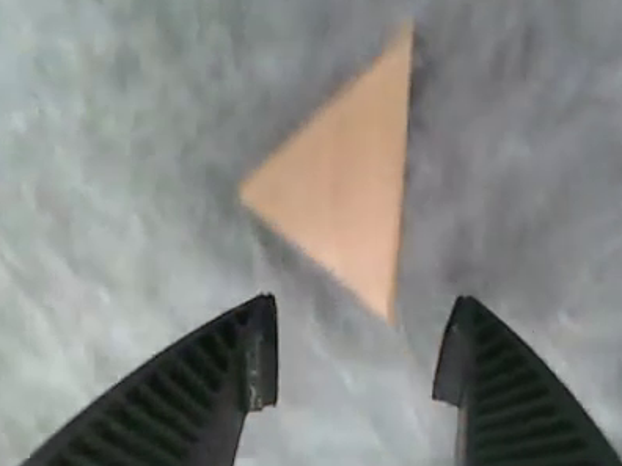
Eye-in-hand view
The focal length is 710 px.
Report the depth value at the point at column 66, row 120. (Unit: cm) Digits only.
11.4
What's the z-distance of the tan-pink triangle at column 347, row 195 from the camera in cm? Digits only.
11.6
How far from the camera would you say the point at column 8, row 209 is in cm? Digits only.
12.2
